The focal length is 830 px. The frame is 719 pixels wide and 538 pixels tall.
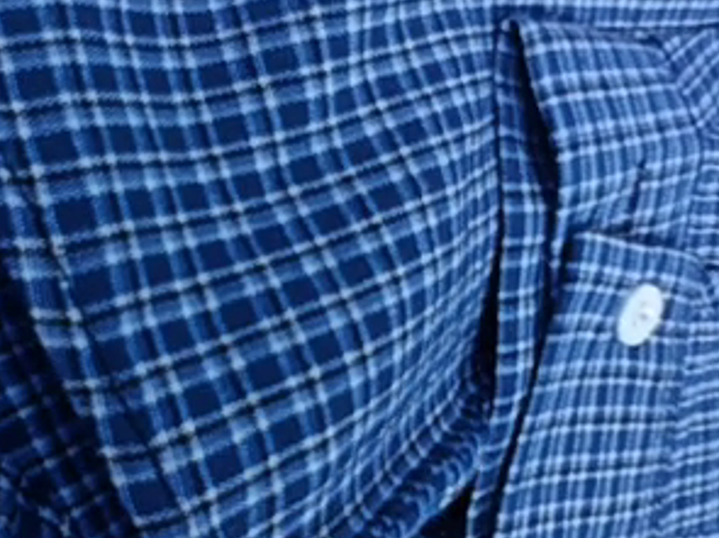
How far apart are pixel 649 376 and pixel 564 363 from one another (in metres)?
0.03

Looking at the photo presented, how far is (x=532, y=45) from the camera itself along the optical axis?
0.14 m

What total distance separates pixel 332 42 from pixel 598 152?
53mm

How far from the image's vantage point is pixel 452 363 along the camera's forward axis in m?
0.13

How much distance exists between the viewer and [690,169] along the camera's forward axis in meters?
0.16

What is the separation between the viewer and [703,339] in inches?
6.92

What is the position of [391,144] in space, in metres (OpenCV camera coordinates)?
(0.005, -0.018, 0.119)

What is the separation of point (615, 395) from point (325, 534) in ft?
0.23

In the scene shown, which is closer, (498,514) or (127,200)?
(127,200)

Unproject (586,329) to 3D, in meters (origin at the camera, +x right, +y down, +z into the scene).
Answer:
(0.041, 0.011, 0.146)

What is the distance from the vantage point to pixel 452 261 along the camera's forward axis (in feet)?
0.40

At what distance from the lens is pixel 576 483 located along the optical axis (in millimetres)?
151

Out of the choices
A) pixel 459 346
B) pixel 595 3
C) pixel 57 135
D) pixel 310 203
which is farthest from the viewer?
pixel 595 3

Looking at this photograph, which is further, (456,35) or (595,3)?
(595,3)

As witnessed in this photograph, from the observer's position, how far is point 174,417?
0.09m

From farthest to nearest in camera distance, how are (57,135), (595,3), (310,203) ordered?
(595,3) > (310,203) > (57,135)

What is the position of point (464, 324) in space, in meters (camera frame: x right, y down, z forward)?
(0.017, 0.009, 0.131)

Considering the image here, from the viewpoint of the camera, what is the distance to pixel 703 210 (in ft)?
0.57

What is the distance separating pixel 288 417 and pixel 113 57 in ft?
0.16

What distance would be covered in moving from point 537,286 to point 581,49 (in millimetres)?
43

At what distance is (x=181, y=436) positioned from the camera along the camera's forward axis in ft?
0.29

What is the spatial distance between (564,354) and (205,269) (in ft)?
0.24

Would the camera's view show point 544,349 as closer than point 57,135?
No
